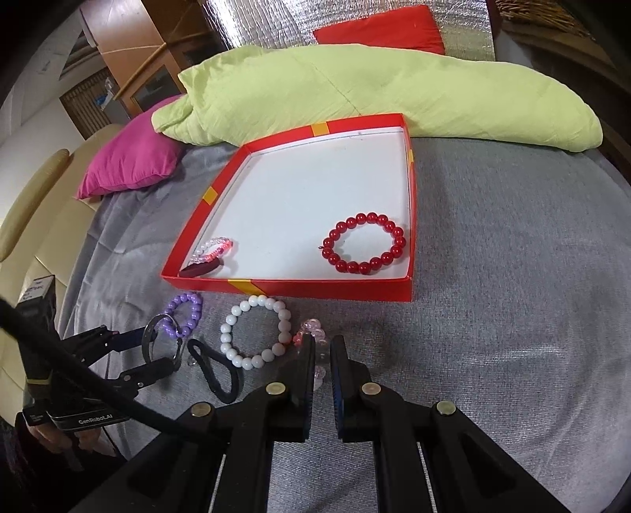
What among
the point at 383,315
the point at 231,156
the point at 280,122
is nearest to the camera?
the point at 383,315

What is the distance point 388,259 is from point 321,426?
12.2 centimetres

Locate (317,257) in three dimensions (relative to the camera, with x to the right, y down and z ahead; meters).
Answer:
(-0.002, -0.017, 0.199)

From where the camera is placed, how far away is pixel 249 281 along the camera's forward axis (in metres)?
0.180

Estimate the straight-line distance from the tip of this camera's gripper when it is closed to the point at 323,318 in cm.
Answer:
4.3

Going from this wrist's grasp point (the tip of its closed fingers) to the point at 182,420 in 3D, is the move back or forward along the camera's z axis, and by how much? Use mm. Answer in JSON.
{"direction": "back", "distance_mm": 74}

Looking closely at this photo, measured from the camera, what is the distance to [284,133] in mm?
324

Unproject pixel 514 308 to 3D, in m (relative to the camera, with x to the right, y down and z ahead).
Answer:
(0.135, 0.021, 0.127)

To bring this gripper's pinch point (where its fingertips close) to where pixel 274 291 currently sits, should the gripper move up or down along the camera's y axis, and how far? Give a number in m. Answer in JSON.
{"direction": "up", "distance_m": 0.026}

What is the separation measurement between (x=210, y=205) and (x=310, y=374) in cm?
29.6

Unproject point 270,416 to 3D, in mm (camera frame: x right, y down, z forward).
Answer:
(-15, 43, 66)

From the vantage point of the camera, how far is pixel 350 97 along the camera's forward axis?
266mm

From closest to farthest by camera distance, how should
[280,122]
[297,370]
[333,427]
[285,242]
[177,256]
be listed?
[297,370] < [333,427] < [285,242] < [177,256] < [280,122]

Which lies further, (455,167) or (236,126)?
(236,126)

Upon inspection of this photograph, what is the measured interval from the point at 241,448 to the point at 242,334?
143mm

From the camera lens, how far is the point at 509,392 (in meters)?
0.101

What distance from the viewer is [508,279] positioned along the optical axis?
0.139 meters

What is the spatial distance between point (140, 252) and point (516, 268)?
51.3cm

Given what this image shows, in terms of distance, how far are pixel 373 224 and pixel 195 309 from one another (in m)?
0.186

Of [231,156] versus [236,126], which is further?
[231,156]

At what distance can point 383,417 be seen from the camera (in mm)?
61

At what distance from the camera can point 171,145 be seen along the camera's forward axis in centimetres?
42.9

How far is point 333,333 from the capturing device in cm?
16.2

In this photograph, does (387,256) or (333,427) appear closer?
(333,427)

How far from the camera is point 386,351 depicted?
144mm

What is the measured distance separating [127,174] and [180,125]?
21.5 centimetres

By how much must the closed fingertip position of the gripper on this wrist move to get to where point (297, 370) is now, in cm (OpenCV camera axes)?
(-1.0, 0.0, -3.9)
